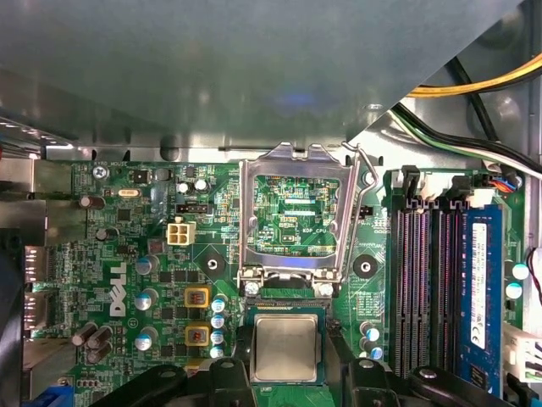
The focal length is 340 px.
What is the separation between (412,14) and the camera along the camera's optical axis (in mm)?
52

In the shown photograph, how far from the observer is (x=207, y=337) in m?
0.157

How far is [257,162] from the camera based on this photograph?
135 millimetres

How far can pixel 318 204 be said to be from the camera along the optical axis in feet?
0.544

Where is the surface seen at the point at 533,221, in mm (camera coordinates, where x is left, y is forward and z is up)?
(-138, 174, -7)

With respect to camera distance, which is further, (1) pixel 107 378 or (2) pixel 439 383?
(1) pixel 107 378

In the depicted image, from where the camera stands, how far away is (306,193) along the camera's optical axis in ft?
0.544

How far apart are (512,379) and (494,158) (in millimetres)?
103

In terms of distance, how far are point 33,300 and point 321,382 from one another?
0.143 metres

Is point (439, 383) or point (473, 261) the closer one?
point (439, 383)

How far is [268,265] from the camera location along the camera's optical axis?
6.35 inches

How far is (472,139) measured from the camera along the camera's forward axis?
0.165 meters

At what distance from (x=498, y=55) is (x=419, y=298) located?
136 millimetres

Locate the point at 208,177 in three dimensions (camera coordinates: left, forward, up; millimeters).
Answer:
(30, 165, 15)

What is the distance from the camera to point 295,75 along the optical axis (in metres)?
0.078

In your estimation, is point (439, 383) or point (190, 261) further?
point (190, 261)

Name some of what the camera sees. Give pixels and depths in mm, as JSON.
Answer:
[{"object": "silvery cpu", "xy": [286, 348], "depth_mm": 157}, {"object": "green mobo", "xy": [152, 255], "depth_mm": 164}, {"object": "green motherboard", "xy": [221, 255], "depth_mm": 165}]

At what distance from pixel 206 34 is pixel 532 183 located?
0.185m
